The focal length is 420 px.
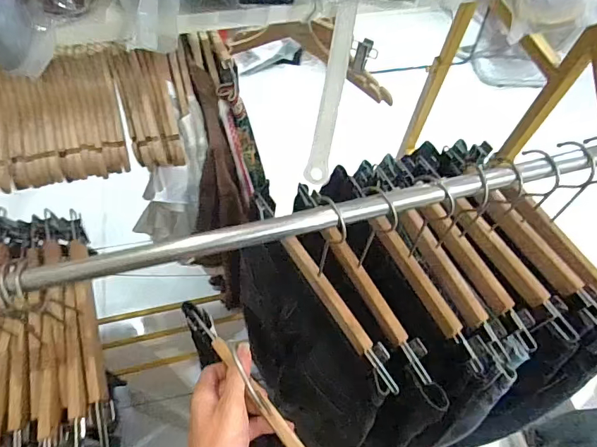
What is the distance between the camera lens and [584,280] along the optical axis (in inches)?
20.20

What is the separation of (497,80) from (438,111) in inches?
16.76

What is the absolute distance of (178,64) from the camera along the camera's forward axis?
29.09 inches

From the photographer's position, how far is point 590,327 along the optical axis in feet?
1.718

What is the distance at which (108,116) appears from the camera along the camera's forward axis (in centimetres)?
70.2

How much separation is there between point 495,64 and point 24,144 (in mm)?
2262

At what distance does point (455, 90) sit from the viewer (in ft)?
8.224

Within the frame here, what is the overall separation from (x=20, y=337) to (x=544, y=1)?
60.8cm

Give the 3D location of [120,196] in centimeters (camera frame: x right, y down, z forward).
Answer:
(-70.6, -10.6, 164.5)

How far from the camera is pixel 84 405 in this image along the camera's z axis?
44.3 centimetres

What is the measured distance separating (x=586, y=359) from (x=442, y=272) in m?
0.215

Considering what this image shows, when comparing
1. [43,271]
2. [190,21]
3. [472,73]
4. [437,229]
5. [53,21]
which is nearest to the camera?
[53,21]

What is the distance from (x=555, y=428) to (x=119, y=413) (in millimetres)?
1284

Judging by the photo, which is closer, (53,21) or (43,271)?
(53,21)

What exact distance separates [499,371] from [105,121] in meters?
0.685

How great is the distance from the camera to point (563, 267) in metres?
0.521

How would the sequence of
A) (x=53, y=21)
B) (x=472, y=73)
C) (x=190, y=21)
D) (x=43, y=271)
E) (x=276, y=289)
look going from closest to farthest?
(x=53, y=21) → (x=190, y=21) → (x=43, y=271) → (x=276, y=289) → (x=472, y=73)

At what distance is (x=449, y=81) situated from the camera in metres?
2.517

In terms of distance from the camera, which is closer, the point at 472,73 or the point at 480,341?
the point at 480,341

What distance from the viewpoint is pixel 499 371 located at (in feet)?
1.619

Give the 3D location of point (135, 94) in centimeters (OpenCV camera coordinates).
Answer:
(-27.7, -21.9, 70.7)

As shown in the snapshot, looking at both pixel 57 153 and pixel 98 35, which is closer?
pixel 98 35

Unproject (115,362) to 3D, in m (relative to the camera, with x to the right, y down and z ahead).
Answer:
(-0.632, 0.480, 1.426)
